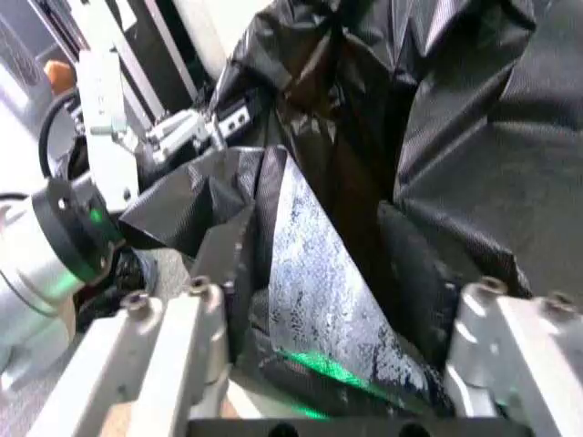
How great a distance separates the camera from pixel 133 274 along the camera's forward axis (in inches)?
32.12

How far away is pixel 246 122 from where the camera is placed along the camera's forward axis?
9.95 inches

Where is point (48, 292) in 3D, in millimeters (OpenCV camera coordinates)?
(-170, 39, 209)

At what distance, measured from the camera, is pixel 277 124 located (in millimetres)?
258

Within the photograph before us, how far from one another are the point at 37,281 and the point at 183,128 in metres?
0.128

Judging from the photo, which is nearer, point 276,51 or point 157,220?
point 157,220

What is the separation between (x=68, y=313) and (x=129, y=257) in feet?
2.149

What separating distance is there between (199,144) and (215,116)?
2.3 cm

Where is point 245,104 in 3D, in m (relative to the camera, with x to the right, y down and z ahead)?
(-0.036, -0.074, 0.253)

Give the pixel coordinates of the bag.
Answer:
(314, 274)

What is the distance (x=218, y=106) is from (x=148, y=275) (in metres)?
0.704

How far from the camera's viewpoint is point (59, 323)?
22.2 centimetres

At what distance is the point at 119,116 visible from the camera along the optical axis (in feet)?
0.702

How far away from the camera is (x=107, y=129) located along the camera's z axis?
0.697ft

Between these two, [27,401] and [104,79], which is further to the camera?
[27,401]

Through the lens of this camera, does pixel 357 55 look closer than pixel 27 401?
Yes

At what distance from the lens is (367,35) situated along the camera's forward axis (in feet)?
0.670

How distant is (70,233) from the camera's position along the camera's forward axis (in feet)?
0.675
